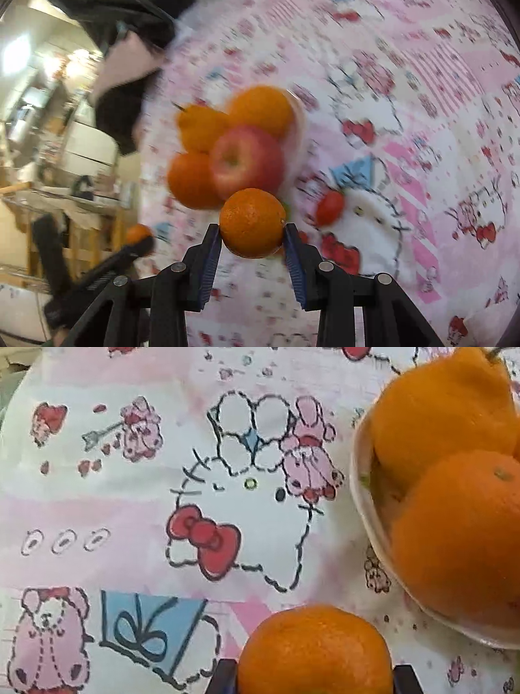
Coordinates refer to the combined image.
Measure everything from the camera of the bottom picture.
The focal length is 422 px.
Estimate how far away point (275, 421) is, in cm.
25.6
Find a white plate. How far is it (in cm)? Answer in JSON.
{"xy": [369, 511], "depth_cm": 22.2}
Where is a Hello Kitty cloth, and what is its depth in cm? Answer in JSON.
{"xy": [201, 485], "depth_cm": 23.1}
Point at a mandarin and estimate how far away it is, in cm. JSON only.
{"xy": [314, 681], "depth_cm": 9.8}
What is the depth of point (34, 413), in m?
0.224
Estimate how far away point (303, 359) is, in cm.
28.2
